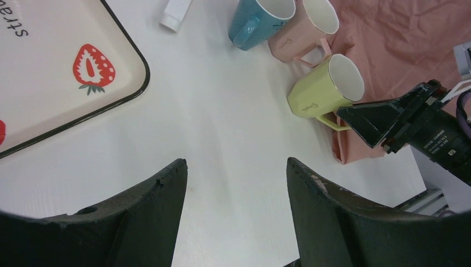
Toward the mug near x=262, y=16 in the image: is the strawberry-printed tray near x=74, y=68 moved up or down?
Up.

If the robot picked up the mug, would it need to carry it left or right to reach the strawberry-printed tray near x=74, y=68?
Left.

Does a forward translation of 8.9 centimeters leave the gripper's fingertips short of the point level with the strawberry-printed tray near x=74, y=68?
Yep.

